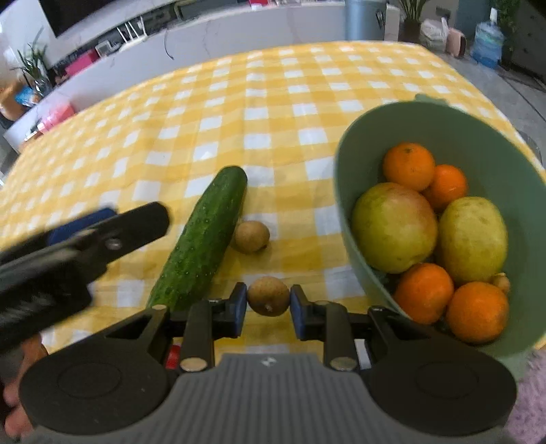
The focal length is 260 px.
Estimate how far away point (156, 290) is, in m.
0.164
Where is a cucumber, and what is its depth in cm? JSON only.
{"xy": [190, 267], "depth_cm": 17.3}
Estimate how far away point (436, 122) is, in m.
0.173
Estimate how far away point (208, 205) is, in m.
0.197
